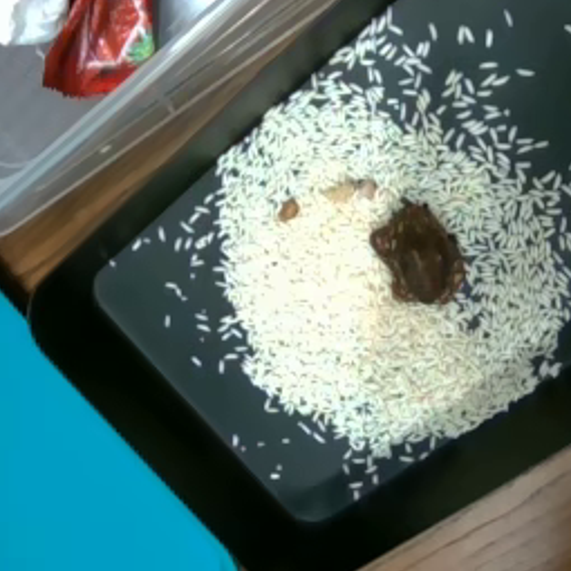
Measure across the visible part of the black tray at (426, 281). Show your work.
True size ~ 19.7 cm
Edge pixels: (268, 68), (552, 451)
Size in pixels = sqrt((552 - 268)**2 + (451 - 68)**2) = 477 px
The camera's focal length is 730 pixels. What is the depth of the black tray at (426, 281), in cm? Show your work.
Depth = focal length * true size / size in pixels = 730 * 19.7 / 477 = 30.1 cm
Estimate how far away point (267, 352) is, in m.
0.342
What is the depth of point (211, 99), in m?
0.307
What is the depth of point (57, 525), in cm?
39.9
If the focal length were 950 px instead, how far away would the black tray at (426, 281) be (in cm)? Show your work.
Depth = focal length * true size / size in pixels = 950 * 19.7 / 477 = 39.2 cm
